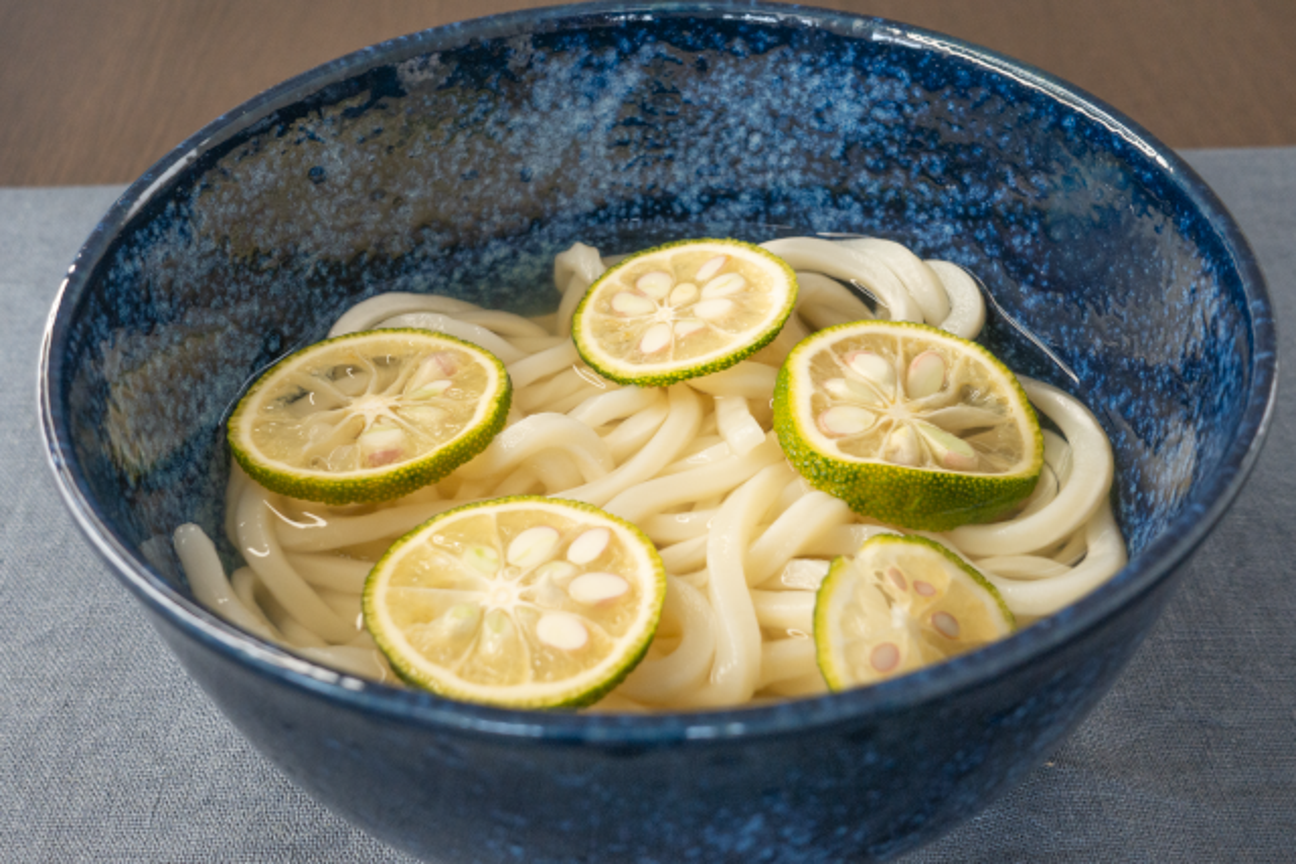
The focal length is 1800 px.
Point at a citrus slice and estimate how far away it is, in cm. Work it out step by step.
Location: (517, 601)
Endpoints: (365, 610), (665, 593)
Size in pixels = √((665 - 365)² + (610 - 593)²) = 300 px
Actual size ≈ 4.0 cm
Distance = focal length × actual size / size in pixels = 1800 × 4.0 / 300 = 24.0 cm
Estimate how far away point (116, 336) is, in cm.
25.6
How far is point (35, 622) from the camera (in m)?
0.29
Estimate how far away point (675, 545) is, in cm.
26.7
